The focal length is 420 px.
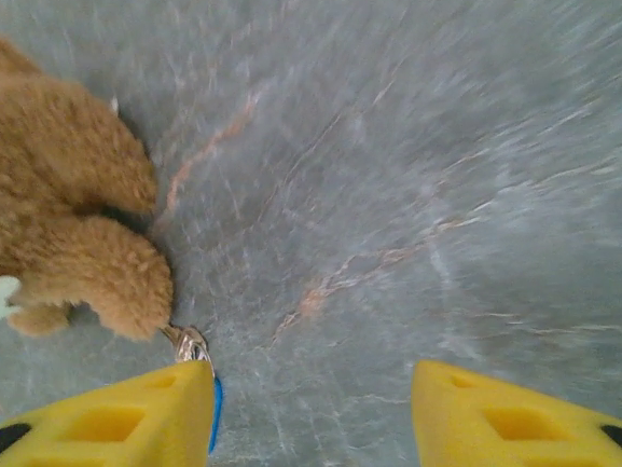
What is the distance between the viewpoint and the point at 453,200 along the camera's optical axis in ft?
0.516

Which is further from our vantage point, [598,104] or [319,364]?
[319,364]

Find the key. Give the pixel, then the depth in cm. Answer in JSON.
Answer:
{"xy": [190, 345], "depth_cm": 24.0}

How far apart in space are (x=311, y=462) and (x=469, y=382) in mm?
141

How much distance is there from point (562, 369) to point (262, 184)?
14.6 cm

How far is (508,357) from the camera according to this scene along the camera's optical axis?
0.482ft

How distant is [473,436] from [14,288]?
0.717ft

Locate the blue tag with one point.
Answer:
(217, 412)

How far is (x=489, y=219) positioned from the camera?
0.150 m

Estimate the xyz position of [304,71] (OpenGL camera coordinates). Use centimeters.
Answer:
(-0.3, 7.6, -19.5)

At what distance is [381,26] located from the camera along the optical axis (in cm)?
17.3

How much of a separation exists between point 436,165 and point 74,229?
0.183 meters

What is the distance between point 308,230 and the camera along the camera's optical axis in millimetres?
194

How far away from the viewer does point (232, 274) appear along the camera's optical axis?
22.2 cm

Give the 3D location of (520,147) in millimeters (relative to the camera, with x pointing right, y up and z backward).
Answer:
(72, 30, -144)

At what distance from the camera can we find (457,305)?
6.17 inches

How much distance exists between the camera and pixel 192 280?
0.786 feet

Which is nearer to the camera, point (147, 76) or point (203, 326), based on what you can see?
point (203, 326)

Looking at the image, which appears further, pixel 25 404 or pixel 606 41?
pixel 25 404
